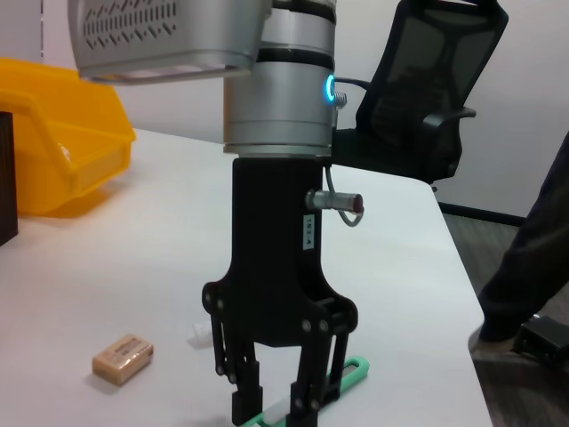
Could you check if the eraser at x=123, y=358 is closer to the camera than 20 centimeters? No
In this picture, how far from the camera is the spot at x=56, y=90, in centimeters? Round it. It's 59 centimeters away.
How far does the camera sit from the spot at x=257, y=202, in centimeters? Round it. 25 centimeters.
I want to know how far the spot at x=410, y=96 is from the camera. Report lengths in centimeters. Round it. I'd estimate 223 centimeters.
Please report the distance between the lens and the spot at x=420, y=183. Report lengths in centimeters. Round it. Around 81 centimeters.
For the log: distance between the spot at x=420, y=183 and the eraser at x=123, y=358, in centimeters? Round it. Somewhere around 58 centimeters.
